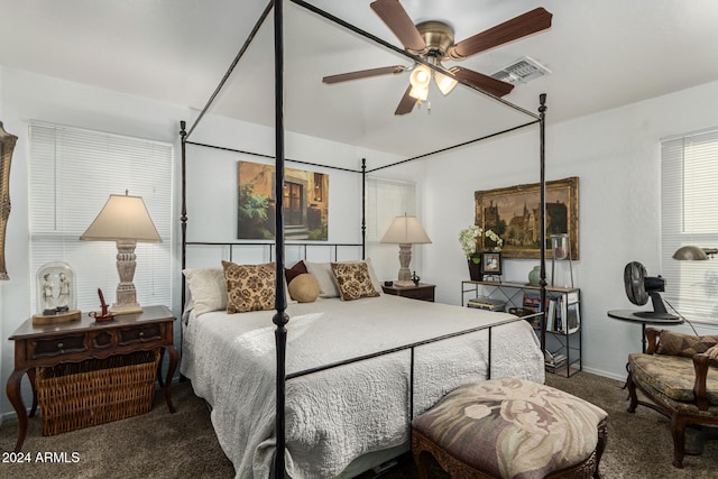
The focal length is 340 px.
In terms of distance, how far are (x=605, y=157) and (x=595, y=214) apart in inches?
21.3

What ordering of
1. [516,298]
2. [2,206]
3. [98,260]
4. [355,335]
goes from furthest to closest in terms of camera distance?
[516,298]
[98,260]
[2,206]
[355,335]

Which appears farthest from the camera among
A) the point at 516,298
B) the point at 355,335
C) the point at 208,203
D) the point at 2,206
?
the point at 516,298

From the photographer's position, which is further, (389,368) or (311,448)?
(389,368)

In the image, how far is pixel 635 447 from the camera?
203 centimetres

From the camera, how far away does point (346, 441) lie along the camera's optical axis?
139cm

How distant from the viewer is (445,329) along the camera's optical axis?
6.52ft

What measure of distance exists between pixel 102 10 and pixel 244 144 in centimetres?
164

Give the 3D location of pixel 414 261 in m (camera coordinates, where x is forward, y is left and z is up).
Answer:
(4.82, -0.78, -0.32)

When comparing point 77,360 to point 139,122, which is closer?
point 77,360

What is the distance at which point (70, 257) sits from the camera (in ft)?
8.46

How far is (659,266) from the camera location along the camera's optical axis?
2.91 metres

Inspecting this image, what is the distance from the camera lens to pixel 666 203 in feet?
9.43

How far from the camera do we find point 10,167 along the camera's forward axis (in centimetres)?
235

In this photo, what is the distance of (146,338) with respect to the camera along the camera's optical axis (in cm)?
235

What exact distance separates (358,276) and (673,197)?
2747mm

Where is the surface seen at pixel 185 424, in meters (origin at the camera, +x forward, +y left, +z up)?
(2.25, 1.14, -1.22)

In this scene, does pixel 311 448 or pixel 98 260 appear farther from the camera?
pixel 98 260

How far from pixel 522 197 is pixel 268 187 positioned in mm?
2769

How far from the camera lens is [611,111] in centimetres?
317

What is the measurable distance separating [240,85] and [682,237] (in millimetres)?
3744

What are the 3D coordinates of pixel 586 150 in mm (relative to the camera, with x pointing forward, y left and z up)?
(3363, -2237, 873)

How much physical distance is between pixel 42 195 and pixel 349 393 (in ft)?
8.77
